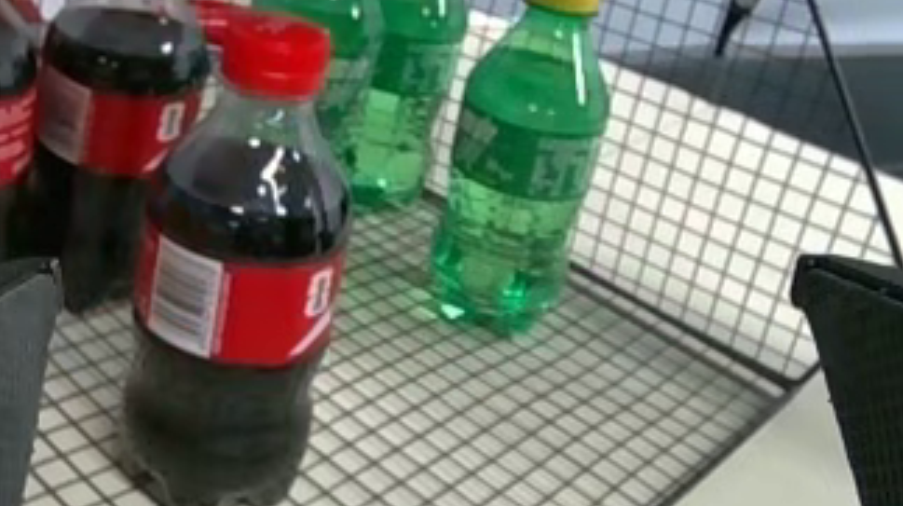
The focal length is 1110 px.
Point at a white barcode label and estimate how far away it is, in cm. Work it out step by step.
Pixel: (191, 283)
Edges: (153, 294), (220, 302)
Size in the image = √((220 − 153)² + (302 − 294)²) = 67 px
Actual size ≈ 2.0 cm
Distance from the camera = focal length × actual size / size in the image = 1110 × 2.0 / 67 = 33.1 cm
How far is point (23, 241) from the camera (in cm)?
40.3
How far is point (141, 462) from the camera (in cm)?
33.5
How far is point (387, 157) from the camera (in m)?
0.51
